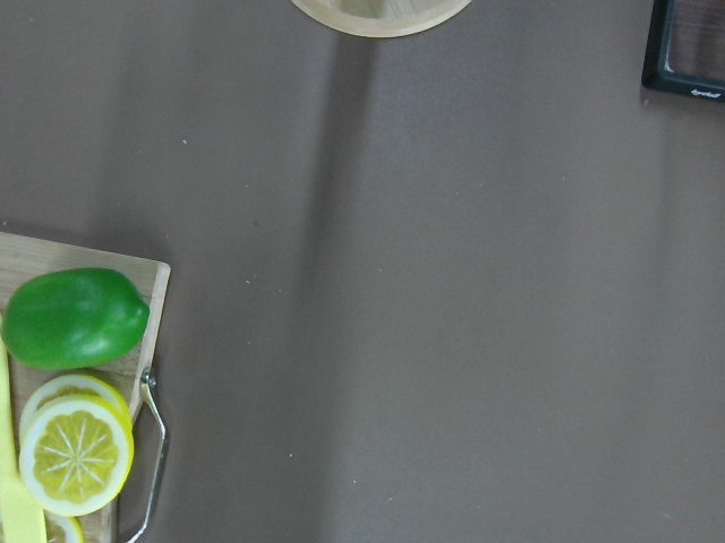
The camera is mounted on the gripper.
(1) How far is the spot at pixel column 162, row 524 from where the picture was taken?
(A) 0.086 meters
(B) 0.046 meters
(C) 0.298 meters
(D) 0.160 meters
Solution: (C)
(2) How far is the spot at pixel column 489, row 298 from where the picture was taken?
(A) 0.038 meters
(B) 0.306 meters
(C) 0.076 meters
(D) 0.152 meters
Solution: (B)
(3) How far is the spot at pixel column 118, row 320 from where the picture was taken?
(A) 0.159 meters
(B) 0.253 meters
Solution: (B)
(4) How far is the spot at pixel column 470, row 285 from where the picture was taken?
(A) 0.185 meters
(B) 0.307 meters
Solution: (B)
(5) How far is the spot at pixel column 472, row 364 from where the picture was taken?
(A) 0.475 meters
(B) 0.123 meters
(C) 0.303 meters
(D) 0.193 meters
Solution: (C)
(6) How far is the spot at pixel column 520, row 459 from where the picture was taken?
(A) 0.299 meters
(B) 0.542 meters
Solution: (A)
